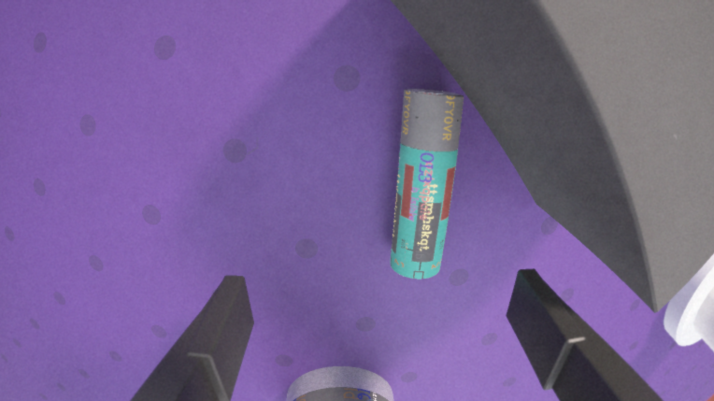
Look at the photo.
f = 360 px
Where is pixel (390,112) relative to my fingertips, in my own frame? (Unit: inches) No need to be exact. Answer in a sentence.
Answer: Relative to the jaws and in their own frame, pixel (390,112) is 0 inches right, 2 inches up and 2 inches forward.
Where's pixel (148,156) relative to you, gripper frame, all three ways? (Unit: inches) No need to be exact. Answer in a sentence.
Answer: Getting the fingertips onto pixel (148,156) requires moving 4 inches left, 2 inches up and 2 inches forward.
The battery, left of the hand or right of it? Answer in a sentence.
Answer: In the photo, the battery is found to the right of the gripper.
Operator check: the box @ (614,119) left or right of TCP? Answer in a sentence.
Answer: To bring the tool in line with the box, nudge it right.
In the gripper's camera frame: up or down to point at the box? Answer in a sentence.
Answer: In the camera picture, the jaws need to travel toward the box by going up.
